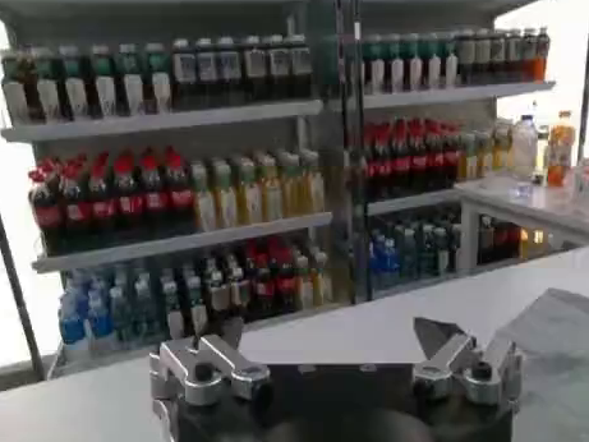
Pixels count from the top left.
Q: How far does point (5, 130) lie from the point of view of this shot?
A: It's roughly 1.09m from the lens.
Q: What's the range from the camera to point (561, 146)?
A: Point (561, 146) sits about 1.19m away.
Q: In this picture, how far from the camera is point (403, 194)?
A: Its depth is about 1.48m.
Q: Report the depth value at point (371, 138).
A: Around 1.44m.
